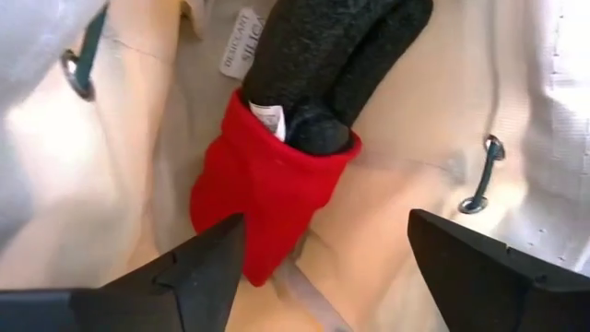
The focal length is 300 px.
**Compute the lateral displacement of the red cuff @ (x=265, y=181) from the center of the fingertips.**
Close to 2.3 cm to the left.

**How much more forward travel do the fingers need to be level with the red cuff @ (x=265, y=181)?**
Approximately 1.4 cm.

